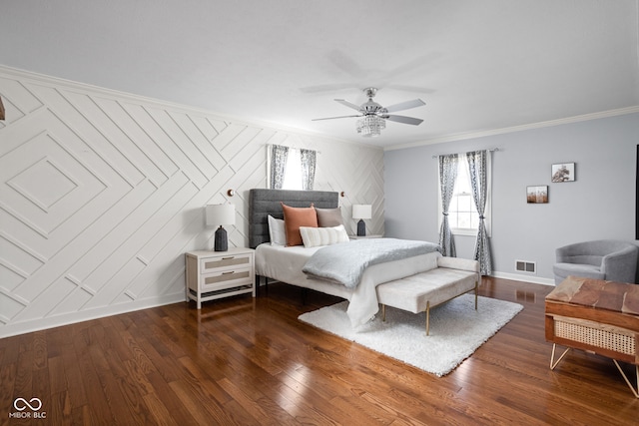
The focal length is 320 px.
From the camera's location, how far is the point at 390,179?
6.94 meters

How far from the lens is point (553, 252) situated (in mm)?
4887

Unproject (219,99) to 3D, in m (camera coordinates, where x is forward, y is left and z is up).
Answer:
(3.86, 1.21, 1.37)

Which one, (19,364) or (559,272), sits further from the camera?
(559,272)

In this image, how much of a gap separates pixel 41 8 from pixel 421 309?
11.9 ft

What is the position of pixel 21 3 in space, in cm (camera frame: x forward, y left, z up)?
(203, 189, 133)

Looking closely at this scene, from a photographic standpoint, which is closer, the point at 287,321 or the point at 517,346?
the point at 517,346

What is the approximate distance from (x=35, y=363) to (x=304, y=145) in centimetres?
431

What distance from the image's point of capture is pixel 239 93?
12.0 ft

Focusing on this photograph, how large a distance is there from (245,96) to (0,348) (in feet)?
10.9

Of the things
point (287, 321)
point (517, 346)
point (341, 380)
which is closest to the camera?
point (341, 380)

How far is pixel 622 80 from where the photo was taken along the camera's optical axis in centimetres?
327

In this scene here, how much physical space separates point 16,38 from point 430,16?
3085 millimetres

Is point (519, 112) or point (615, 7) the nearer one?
point (615, 7)

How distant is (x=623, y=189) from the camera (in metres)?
4.32

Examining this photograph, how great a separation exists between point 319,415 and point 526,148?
202 inches

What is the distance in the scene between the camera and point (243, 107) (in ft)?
13.7

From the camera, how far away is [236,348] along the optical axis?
9.18 feet

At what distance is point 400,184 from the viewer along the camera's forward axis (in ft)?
22.2

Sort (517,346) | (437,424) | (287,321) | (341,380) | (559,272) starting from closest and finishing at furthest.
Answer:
1. (437,424)
2. (341,380)
3. (517,346)
4. (287,321)
5. (559,272)

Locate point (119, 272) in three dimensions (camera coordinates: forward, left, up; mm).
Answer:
(3662, 2296, -687)

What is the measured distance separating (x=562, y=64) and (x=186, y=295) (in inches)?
189

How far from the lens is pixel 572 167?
15.4ft
